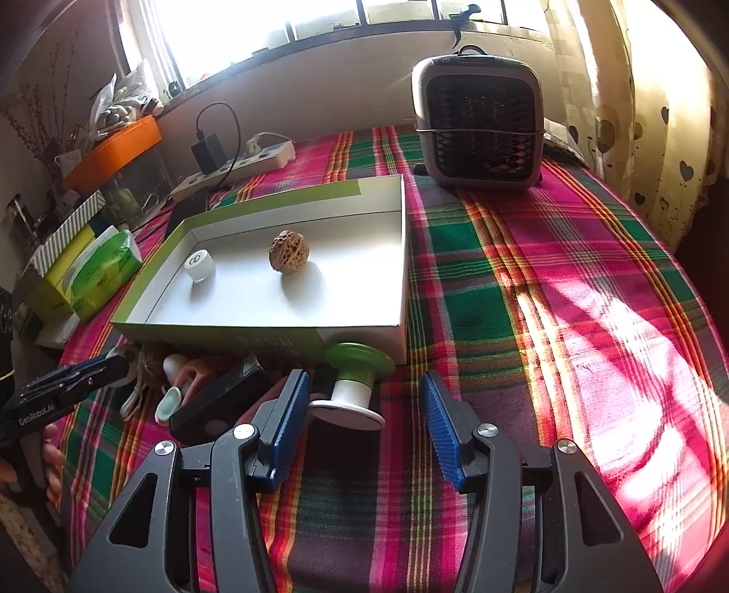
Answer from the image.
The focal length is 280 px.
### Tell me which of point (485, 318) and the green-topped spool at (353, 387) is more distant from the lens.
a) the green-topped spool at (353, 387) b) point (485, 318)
b) point (485, 318)

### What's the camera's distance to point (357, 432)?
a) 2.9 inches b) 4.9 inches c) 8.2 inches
b) 4.9 inches

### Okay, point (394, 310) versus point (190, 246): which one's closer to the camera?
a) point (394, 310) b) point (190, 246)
a) point (394, 310)

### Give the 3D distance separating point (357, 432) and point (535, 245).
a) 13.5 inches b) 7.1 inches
b) 7.1 inches

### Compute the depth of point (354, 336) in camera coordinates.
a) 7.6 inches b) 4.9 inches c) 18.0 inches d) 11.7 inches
b) 4.9 inches

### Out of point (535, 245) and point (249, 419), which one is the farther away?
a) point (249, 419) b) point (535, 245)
b) point (535, 245)

